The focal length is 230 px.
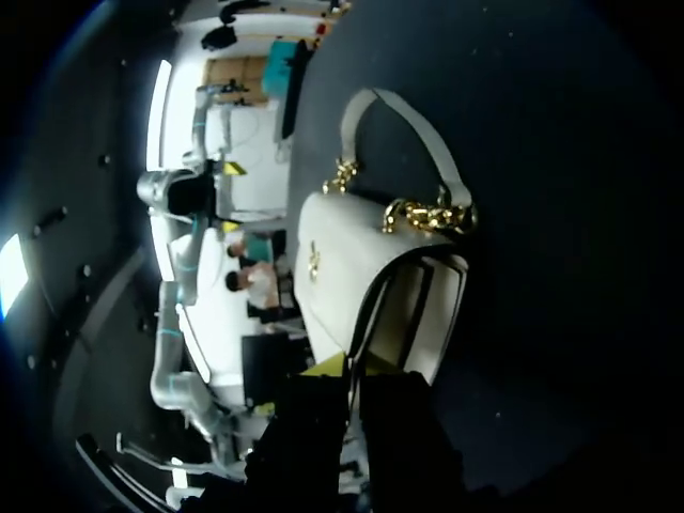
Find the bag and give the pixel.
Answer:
(342,278)

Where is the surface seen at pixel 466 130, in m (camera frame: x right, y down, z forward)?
(0.062, -0.074, 0.098)

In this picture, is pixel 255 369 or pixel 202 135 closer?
pixel 202 135

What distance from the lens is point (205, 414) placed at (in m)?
0.56

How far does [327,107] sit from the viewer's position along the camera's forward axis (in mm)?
318

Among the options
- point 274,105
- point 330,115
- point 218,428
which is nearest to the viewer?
point 330,115

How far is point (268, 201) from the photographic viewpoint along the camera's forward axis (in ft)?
8.83

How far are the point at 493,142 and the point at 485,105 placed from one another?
0.02 meters

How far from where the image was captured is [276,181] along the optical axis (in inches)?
103.41

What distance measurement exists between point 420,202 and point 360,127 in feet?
0.44

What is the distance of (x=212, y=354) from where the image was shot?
11.928ft

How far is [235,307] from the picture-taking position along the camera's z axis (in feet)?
11.13

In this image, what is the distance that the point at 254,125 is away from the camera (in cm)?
215.0

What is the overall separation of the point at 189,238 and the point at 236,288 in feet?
6.58

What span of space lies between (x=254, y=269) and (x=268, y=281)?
22.9 centimetres

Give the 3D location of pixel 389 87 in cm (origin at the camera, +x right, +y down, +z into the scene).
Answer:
(3.2, -16.0, 15.5)

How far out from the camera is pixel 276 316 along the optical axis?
98.51 inches

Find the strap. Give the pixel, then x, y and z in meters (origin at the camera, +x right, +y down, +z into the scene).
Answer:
(418, 124), at (0.043, -0.094, 0.126)

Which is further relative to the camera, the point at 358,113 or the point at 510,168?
the point at 358,113
